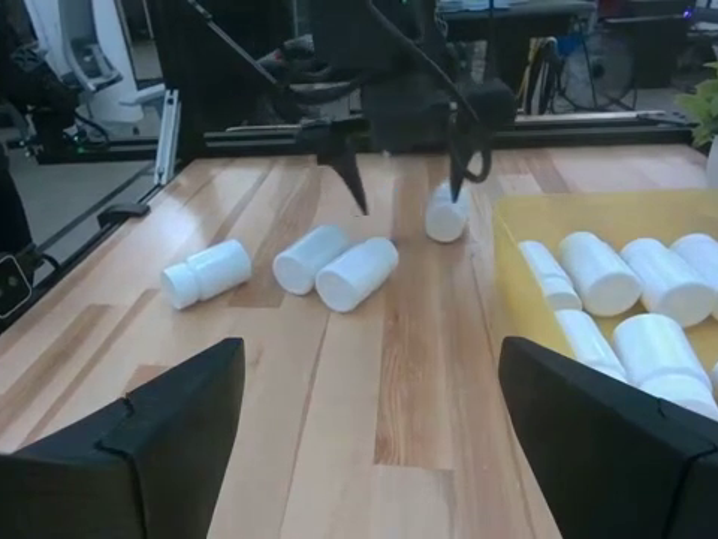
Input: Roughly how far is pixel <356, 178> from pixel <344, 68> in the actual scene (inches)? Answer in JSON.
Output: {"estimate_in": 5.1}
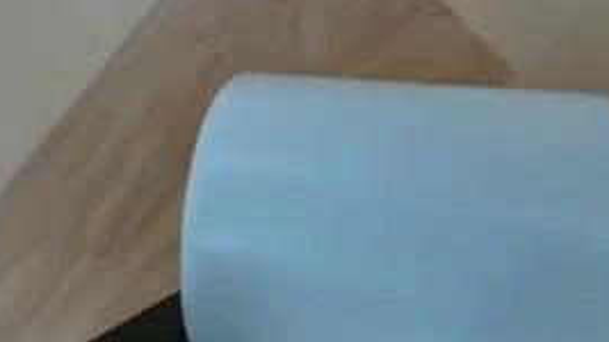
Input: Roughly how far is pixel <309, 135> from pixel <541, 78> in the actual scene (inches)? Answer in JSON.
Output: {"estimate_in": 1.7}
